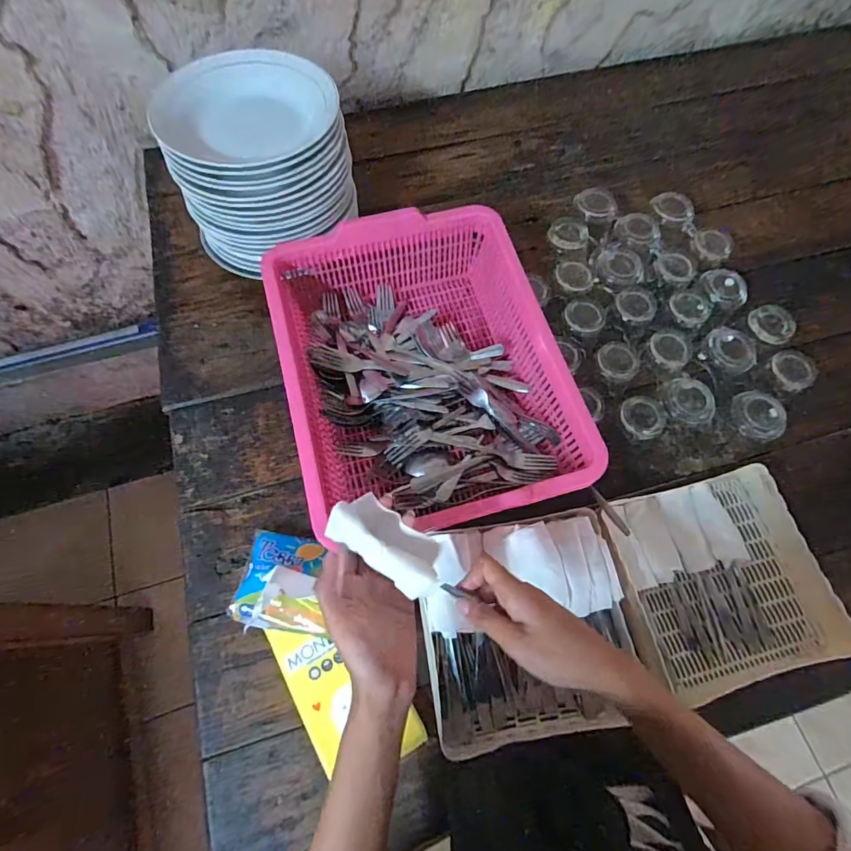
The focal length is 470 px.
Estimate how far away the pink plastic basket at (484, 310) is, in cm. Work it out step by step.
Opposite edges: (399, 208), (469, 522)
Actual size: about 40.8 cm
Size in the image = sqrt((469 - 399)^2 + (522 - 208)^2) = 322 px
Depth = focal length * actual size / size in the image = 470 * 40.8 / 322 = 59.6 cm
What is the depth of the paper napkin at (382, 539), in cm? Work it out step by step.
Opposite edges: (335, 505), (441, 584)
Actual size: about 10.2 cm
Size in the image = sqrt((441 - 335)^2 + (584 - 505)^2) = 132 px
Depth = focal length * actual size / size in the image = 470 * 10.2 / 132 = 36.3 cm
